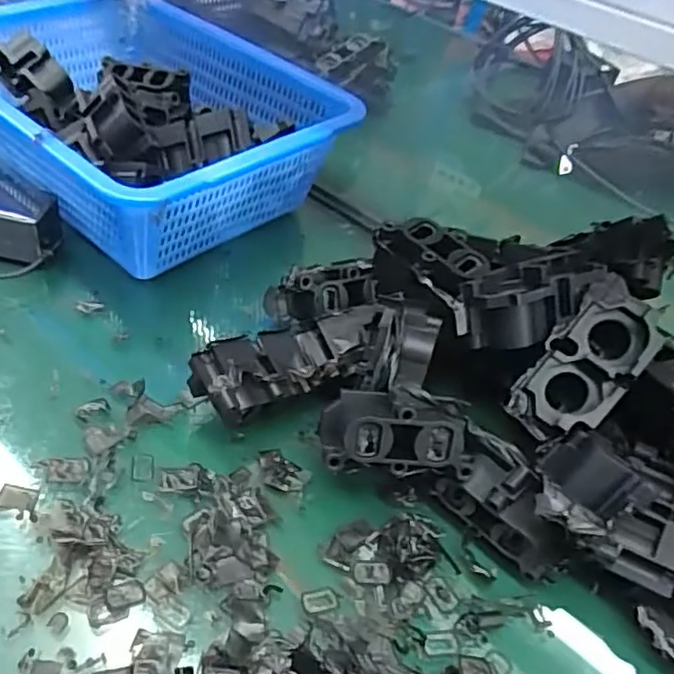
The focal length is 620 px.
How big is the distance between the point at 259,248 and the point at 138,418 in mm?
298

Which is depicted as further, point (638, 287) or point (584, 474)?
point (638, 287)

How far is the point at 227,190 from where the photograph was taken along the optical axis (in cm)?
56.5

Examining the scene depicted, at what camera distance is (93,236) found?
58.7 centimetres

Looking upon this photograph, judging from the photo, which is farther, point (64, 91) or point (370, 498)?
point (64, 91)

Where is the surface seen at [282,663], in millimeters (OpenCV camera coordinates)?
(-32, 192, 342)

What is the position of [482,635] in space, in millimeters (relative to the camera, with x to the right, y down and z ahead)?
(90, 190, 390)

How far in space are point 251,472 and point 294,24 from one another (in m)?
0.79

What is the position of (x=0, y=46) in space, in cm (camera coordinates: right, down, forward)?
(-36.5, -31.1, 66.0)

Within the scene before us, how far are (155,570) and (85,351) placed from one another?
8.62 inches

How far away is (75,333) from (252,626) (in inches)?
12.10

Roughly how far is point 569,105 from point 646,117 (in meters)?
0.10

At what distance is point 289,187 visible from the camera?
2.176 feet

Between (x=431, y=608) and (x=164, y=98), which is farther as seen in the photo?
(x=164, y=98)

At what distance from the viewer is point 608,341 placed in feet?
1.53

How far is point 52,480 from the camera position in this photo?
1.317 feet

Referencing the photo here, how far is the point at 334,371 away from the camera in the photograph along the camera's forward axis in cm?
48.8

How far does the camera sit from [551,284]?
457mm

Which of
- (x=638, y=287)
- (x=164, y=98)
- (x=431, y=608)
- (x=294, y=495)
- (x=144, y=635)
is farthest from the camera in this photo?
(x=164, y=98)

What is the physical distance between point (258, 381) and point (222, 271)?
10.01 inches

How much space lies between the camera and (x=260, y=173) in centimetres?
59.0

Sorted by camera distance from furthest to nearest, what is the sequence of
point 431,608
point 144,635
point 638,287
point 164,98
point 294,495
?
point 164,98 → point 638,287 → point 294,495 → point 431,608 → point 144,635

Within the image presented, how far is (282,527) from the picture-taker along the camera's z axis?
16.46 inches
